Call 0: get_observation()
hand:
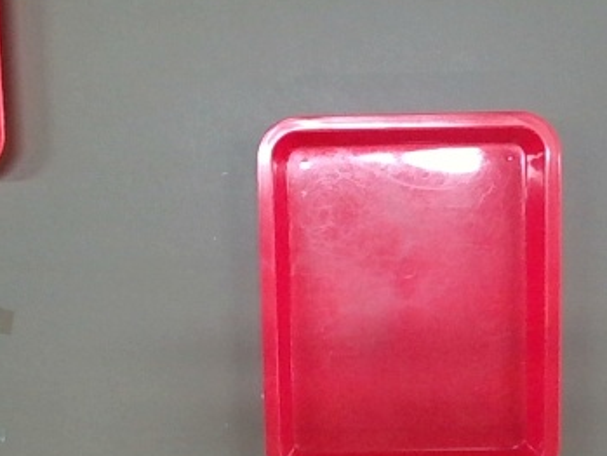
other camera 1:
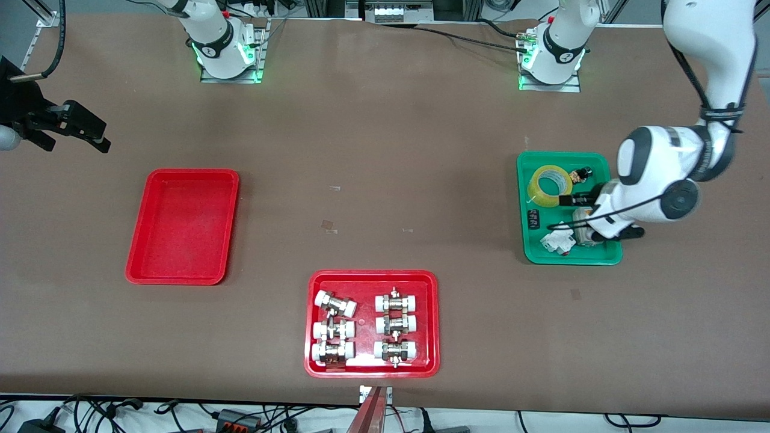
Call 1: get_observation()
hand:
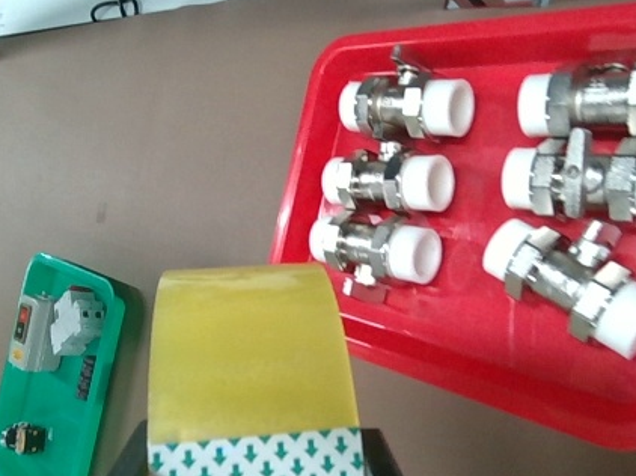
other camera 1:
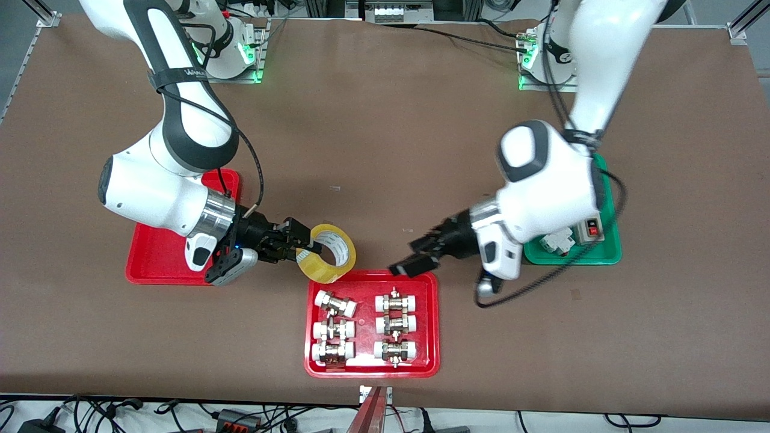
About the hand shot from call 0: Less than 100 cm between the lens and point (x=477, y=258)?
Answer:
yes
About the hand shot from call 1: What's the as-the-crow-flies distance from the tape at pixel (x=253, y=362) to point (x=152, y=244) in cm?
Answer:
58.1 cm
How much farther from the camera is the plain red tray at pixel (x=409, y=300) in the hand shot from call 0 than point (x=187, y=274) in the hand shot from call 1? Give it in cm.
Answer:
44.1 cm
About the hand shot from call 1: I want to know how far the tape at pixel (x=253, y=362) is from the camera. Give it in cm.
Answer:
14.9 cm
